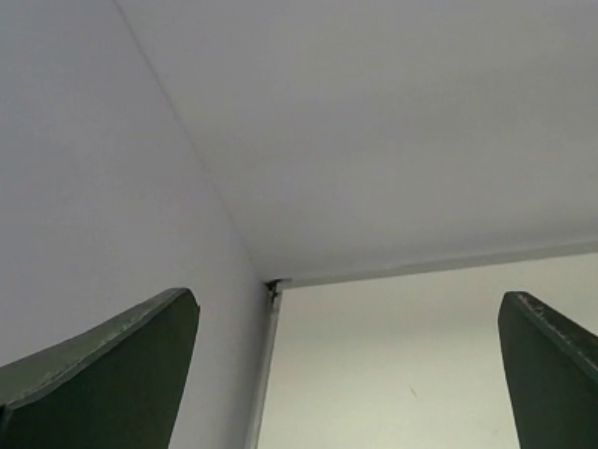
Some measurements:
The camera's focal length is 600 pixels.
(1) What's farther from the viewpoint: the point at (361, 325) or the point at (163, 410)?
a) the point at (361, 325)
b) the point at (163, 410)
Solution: a
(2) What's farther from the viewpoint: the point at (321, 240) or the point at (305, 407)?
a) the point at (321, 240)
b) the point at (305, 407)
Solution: a
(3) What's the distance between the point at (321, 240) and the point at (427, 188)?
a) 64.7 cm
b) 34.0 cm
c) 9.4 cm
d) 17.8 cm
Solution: d
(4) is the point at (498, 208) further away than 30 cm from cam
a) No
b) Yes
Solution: b
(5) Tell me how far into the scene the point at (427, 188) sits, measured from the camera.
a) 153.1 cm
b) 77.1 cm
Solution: b
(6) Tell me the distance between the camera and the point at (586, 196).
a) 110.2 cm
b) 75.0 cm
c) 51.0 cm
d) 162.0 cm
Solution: b
